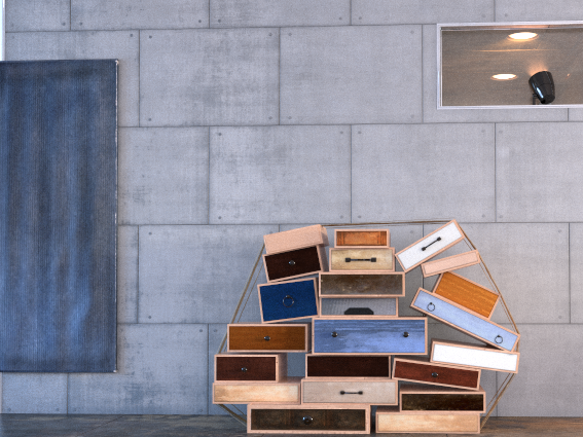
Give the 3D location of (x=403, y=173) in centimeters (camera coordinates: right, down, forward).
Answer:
(78, -31, 632)

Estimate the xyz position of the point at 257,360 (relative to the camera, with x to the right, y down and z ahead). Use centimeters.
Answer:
(-21, 89, 567)

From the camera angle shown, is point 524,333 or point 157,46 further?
point 157,46

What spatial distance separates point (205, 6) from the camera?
21.6ft

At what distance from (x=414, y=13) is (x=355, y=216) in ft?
4.84

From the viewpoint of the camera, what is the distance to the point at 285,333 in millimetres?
5658

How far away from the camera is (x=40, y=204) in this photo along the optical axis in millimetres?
6603

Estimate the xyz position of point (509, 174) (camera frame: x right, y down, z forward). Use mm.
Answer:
(1505, -306, 6223)

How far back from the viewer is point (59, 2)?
22.1ft

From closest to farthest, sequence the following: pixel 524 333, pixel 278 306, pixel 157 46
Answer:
1. pixel 278 306
2. pixel 524 333
3. pixel 157 46

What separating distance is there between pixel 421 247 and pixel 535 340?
1.27 meters

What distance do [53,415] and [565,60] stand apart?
434 cm

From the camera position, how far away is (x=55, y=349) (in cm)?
650

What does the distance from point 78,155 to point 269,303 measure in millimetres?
1900

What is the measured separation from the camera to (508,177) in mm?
6222

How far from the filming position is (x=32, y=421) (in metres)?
6.14

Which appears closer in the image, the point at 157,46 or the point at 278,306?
the point at 278,306

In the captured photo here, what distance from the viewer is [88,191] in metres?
6.56

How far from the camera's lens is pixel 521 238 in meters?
6.18

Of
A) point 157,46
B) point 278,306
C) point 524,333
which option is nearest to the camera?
point 278,306

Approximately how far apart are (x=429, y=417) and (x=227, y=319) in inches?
66.4

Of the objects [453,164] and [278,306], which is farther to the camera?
[453,164]

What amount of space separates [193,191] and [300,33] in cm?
134
